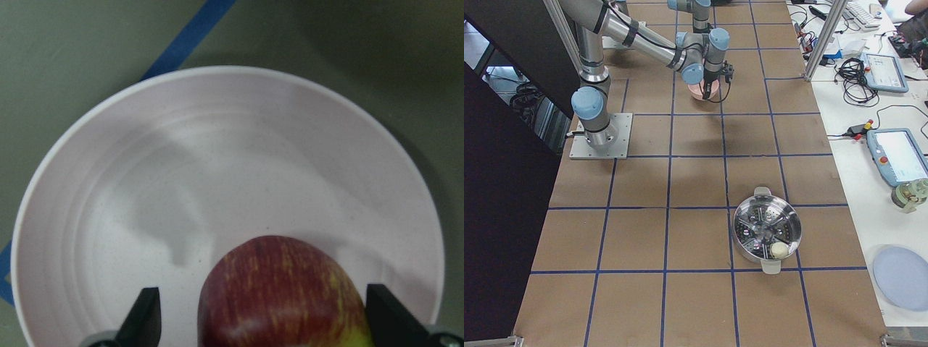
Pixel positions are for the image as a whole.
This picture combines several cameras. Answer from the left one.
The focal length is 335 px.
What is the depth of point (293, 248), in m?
0.148
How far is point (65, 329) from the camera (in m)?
0.169
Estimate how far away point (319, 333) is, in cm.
11.6
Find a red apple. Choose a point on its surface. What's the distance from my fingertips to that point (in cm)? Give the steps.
Where the fingertips would meet: at (259, 295), depth ≈ 16.0 cm
Red apple: at (283, 296), depth ≈ 12.3 cm
Ahead = object depth - fingertip depth = 12.3 - 16.0 = -3.7 cm
Right of the fingertips ≈ 0.6 cm
Down from the fingertips ≈ -1.3 cm
Total distance = √(ahead² + right² + down²) = √((-3.7)² + 0.6² + (-1.3)²) = 4.0 cm
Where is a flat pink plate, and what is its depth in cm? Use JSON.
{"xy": [217, 158], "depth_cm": 16.7}
